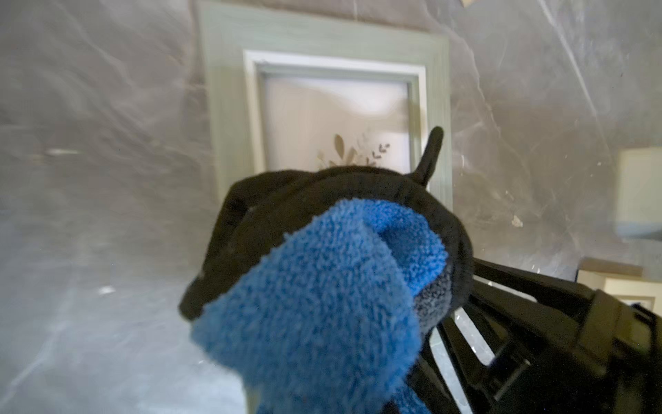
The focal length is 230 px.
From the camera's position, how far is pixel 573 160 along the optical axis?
230 millimetres

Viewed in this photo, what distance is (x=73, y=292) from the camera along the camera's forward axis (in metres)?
0.112

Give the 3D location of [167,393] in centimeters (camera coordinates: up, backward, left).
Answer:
(-10.0, -12.8, 9.1)

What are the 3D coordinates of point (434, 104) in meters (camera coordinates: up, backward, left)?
(0.066, -0.170, -0.076)

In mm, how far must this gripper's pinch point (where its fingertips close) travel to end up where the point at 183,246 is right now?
90

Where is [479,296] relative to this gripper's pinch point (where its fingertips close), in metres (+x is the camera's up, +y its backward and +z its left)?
(0.005, -0.023, -0.075)

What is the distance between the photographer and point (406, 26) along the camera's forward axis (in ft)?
0.517

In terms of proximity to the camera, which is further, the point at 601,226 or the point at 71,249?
the point at 601,226

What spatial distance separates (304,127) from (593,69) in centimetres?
30.4

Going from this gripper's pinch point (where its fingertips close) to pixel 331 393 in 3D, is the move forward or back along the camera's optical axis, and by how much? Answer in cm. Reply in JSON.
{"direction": "back", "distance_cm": 4.5}

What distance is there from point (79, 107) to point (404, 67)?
0.597ft

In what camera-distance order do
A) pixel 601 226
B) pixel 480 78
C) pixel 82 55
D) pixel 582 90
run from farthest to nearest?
pixel 601 226, pixel 582 90, pixel 480 78, pixel 82 55

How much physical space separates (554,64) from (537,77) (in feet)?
0.085

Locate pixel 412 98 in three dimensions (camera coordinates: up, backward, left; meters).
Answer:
(0.068, -0.164, -0.058)

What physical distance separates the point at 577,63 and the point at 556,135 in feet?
0.228

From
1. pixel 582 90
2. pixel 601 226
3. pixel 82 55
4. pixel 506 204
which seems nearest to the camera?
pixel 82 55

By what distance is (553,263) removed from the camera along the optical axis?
0.231m

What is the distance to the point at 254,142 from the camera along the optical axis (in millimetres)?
133

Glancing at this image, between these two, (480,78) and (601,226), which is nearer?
(480,78)

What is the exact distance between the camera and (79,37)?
0.347ft

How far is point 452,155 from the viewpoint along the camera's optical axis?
0.589 ft

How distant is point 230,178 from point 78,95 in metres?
0.074

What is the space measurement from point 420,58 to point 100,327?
0.241 metres

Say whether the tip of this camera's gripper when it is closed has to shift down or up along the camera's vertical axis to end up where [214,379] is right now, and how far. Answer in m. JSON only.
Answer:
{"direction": "down", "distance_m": 0.047}

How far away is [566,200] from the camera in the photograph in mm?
231

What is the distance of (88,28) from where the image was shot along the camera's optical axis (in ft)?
0.350

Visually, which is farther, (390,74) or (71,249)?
(390,74)
